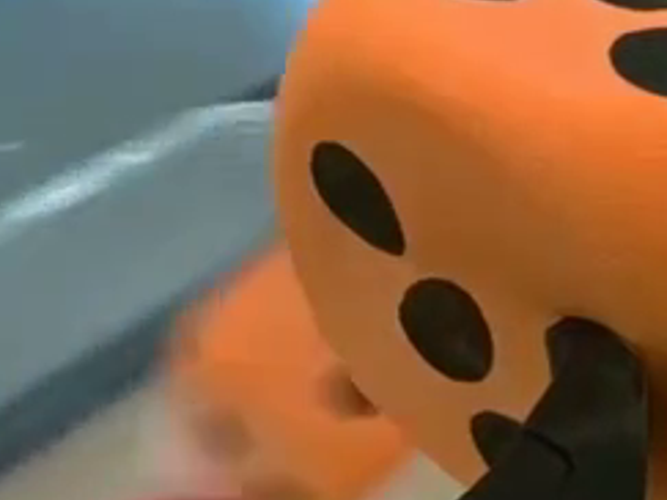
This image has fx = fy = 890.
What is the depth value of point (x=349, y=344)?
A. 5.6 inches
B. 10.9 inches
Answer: A
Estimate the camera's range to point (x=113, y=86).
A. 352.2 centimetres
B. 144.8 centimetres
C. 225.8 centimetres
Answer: C
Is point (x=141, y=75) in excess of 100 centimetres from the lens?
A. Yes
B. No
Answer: A
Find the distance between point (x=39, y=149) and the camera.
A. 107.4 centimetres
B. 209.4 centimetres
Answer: B
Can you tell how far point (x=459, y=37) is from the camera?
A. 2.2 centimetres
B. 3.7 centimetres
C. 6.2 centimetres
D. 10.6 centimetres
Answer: D
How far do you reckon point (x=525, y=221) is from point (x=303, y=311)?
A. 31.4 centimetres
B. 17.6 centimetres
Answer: B
